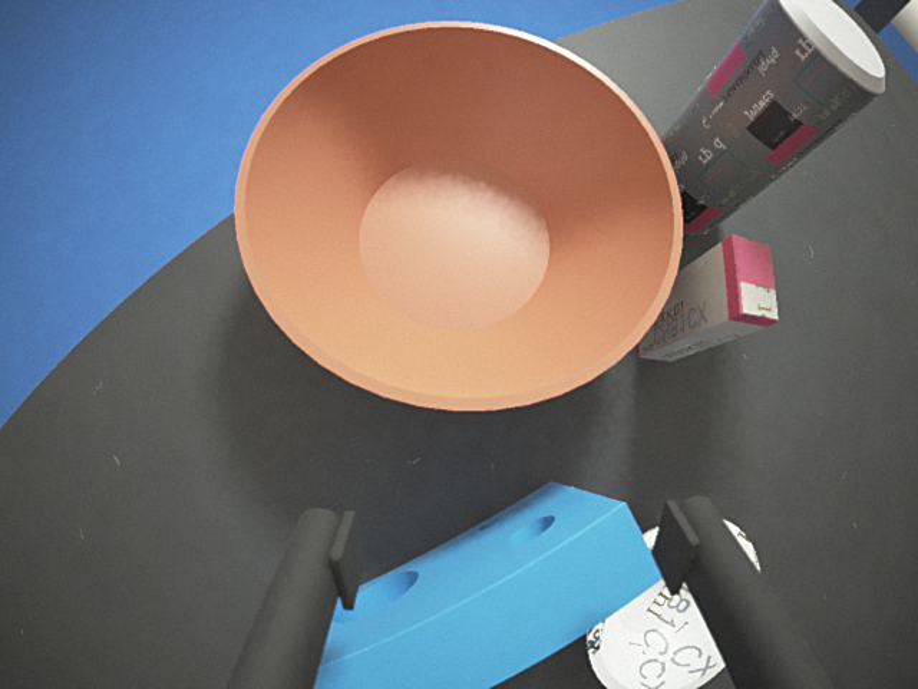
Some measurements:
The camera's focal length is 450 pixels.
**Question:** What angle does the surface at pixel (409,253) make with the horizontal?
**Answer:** 0°

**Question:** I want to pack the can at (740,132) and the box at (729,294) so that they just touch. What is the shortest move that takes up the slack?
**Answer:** 4.1 cm

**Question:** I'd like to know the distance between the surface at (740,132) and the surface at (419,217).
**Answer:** 14.1 cm

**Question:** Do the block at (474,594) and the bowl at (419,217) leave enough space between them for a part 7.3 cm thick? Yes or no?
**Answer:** no

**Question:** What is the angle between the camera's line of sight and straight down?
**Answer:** 13°

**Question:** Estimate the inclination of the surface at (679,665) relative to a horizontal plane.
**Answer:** 58°

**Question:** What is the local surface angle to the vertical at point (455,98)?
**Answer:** 34°

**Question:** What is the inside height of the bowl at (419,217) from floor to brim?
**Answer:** 5.6 cm

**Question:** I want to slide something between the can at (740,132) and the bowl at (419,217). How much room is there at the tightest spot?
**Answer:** 2.2 cm

